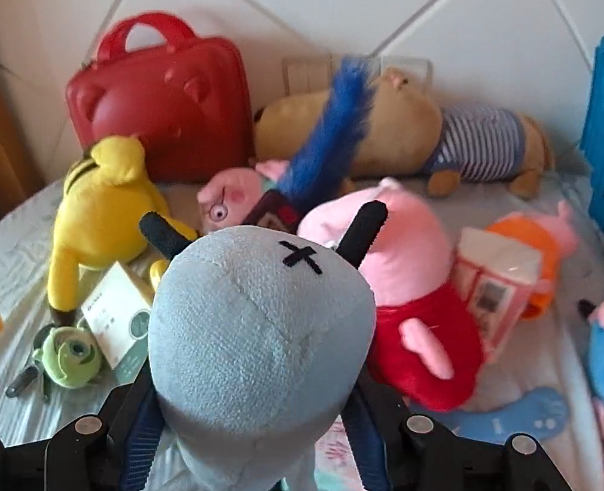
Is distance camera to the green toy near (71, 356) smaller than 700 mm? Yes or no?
Yes
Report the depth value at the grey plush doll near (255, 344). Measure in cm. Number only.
7.7
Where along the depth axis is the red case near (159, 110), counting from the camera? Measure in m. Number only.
0.483
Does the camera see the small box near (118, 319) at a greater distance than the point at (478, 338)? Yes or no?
Yes
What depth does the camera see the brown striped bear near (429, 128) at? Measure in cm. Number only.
49.0
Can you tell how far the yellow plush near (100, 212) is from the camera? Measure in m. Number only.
0.383
